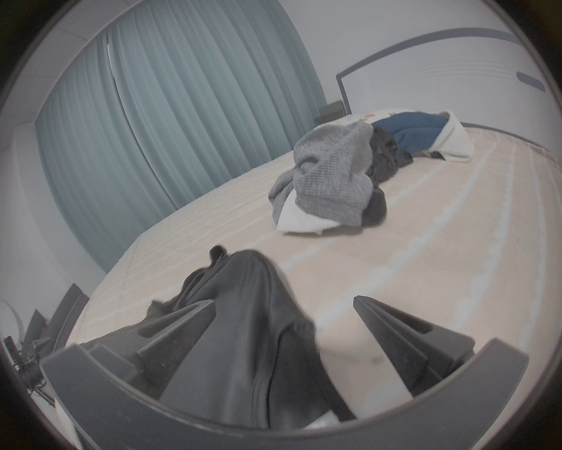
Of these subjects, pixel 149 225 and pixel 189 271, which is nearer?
pixel 189 271

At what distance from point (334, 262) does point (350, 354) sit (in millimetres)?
92

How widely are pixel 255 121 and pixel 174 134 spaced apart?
705 millimetres

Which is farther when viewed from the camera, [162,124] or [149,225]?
[149,225]

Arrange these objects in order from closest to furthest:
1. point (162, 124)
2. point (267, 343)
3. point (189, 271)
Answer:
point (267, 343)
point (189, 271)
point (162, 124)

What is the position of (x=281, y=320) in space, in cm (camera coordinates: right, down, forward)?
(0.0, 8.1, 11.6)

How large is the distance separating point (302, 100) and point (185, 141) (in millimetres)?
1106

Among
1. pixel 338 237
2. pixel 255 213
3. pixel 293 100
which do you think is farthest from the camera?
pixel 293 100

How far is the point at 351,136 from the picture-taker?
0.167 metres

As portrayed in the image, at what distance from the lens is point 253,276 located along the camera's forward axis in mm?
162

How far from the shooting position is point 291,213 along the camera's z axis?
21.1cm

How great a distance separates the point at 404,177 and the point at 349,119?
0.716 meters

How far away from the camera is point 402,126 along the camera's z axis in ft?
0.792

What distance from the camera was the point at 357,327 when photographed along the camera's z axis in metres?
0.098

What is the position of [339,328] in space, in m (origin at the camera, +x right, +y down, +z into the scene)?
(0.048, 0.083, 0.103)

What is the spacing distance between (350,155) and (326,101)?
1.504 m

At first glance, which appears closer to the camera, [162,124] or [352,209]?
[352,209]

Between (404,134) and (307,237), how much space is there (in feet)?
1.069

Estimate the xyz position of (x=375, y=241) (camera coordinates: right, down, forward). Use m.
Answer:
(0.110, 0.019, 0.157)

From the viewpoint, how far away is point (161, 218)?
1240 mm

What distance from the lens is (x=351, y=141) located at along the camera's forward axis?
163mm

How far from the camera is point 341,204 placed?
0.153m

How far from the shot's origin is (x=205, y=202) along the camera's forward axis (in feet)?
2.449
